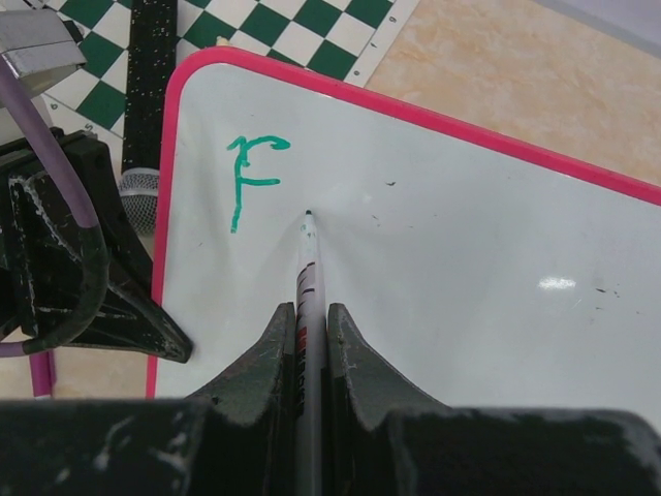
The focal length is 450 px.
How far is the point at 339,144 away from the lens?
0.592 feet

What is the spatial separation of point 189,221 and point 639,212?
19.0cm

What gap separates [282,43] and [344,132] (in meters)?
0.287

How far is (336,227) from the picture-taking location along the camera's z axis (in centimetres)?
19.8

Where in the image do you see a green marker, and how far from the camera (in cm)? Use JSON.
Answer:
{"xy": [308, 279], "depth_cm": 15.1}

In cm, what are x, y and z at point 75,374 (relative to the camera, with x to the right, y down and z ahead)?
(-19.5, 9.7, 33.7)

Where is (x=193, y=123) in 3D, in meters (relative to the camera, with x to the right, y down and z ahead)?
(-0.057, -0.052, 0.185)

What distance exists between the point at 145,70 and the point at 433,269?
1.007 ft

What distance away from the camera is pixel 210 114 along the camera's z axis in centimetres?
18.3

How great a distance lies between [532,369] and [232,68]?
0.634 ft

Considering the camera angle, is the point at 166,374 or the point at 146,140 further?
the point at 146,140

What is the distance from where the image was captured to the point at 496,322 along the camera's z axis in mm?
208

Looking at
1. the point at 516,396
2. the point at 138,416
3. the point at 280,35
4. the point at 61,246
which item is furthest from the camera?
the point at 280,35

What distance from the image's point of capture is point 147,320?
0.231 metres

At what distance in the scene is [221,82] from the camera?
177mm

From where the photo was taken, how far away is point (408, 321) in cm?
21.7

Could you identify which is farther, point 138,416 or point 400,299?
point 400,299

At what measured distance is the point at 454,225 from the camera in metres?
0.189
